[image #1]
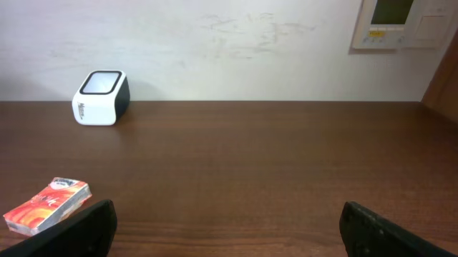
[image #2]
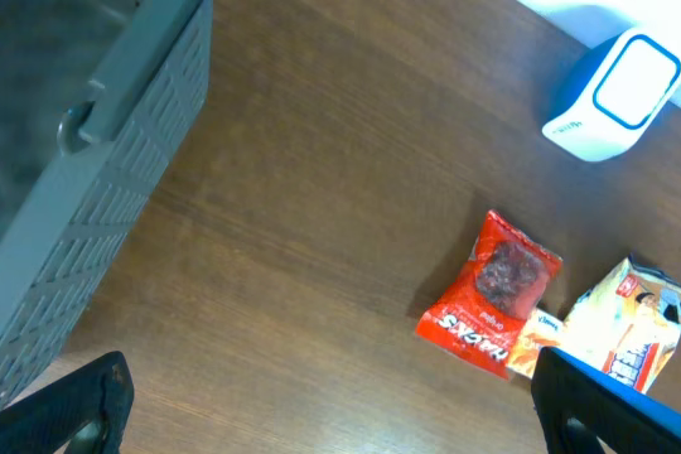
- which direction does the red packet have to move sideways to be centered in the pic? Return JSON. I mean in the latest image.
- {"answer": "left"}
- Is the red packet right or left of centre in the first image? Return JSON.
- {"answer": "left"}
